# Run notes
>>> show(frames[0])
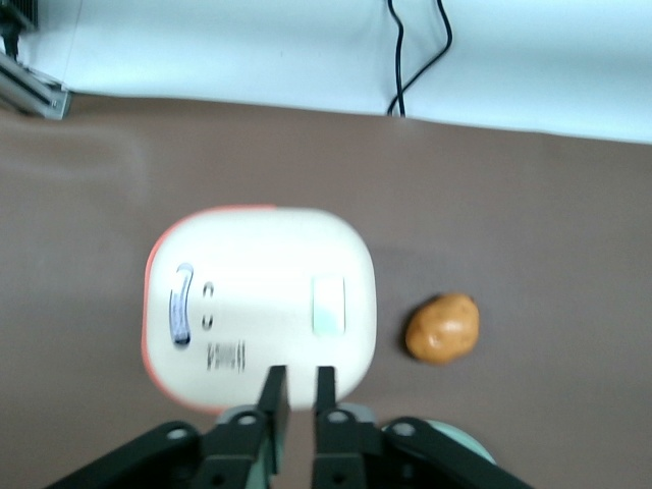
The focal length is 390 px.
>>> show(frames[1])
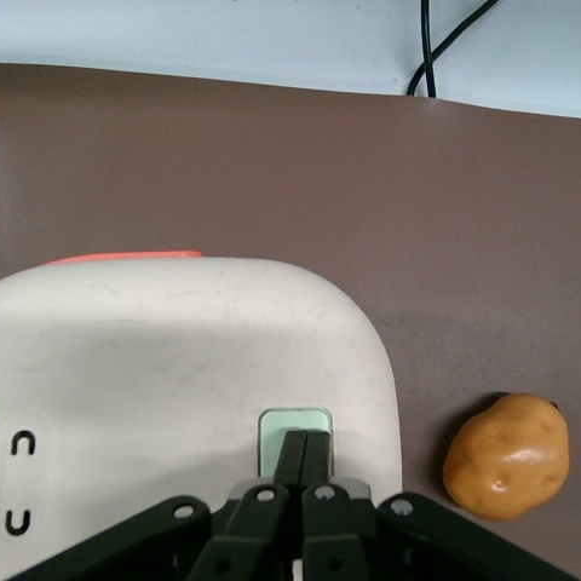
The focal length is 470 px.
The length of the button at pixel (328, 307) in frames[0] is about 2in.
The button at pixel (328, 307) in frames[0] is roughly 1in across.
